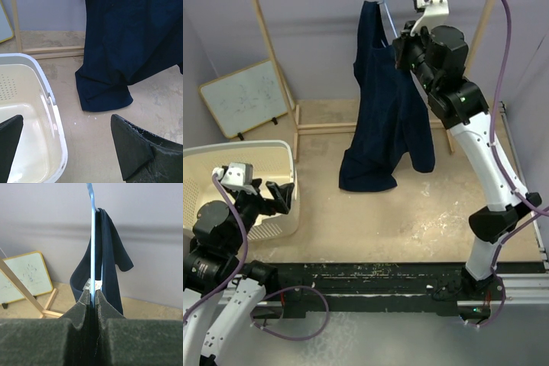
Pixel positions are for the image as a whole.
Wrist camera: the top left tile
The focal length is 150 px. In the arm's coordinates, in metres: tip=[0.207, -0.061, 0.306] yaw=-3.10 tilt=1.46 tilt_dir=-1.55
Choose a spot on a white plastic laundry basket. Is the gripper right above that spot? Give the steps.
White plastic laundry basket: at (8, 61)
Going straight down, the gripper lands at: (50, 166)
Error right in the image ≈ -0.115 m
Error up in the image ≈ 0.173 m
Image right, in the arm's axes = (cos(yaw), sin(yaw)) = (cos(-3.10), sin(-3.10)) = (-0.999, -0.042)
Image up, in the arm's axes = (-sin(yaw), cos(yaw)) = (0.042, -0.999)
Move = error right * image right + error up * image up = -0.115 * (-0.999, -0.042) + 0.173 * (0.042, -0.999) = (0.122, -0.168) m
Target = tip + move = (0.207, -0.061) + (0.122, -0.168) = (0.329, -0.229) m
Length of the move = sqrt(0.122^2 + (-0.168)^2) = 0.208 m
Lined up (within 0.02 m)? 0.208 >= 0.02, so no
